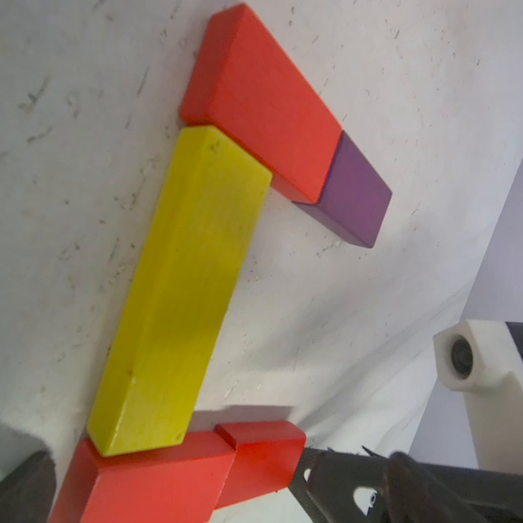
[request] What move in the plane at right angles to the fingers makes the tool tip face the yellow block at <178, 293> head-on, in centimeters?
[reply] 1.3 cm left, then 4.3 cm up
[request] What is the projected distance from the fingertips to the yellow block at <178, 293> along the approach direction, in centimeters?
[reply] roughly 2.0 cm
